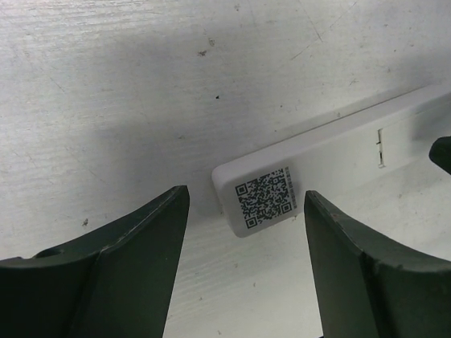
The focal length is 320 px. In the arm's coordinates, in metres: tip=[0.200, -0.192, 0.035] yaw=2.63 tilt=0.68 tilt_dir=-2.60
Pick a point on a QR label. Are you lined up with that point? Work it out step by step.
QR label: pixel (265, 196)
Going straight down, the gripper lands at: (243, 194)
Gap right in the image ≈ 0.012 m
Gap up in the image ≈ -0.003 m
Image right, in the arm's axes = (cos(yaw), sin(yaw)) = (cos(2.63), sin(2.63)) = (-0.872, 0.490)
Image up, in the arm's axes = (-sin(yaw), cos(yaw)) = (-0.490, -0.872)
Move = gap right × image right + gap up × image up = 0.012 × (-0.872, 0.490) + (-0.003) × (-0.490, -0.872) = (-0.009, 0.008) m
New position = tip + move = (0.200, -0.192) + (-0.009, 0.008) = (0.191, -0.184) m
Length of the move = √((-0.009)² + 0.008²) = 0.012 m
Lined up (within 0.02 m)? 0.012 < 0.02, so yes
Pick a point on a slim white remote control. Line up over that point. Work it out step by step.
Slim white remote control: pixel (321, 160)
Going straight down, the gripper lands at: (243, 194)
Gap right in the image ≈ 0.042 m
Gap up in the image ≈ 0.012 m
Image right, in the arm's axes = (cos(yaw), sin(yaw)) = (cos(2.63), sin(2.63)) = (-0.872, 0.490)
Image up, in the arm's axes = (-sin(yaw), cos(yaw)) = (-0.490, -0.872)
Move = gap right × image right + gap up × image up = 0.042 × (-0.872, 0.490) + 0.012 × (-0.490, -0.872) = (-0.043, 0.010) m
New position = tip + move = (0.200, -0.192) + (-0.043, 0.010) = (0.157, -0.182) m
Length of the move = √((-0.043)² + 0.010²) = 0.044 m
Lined up before moving (within 0.02 m)? 0.044 ≥ 0.02, so no
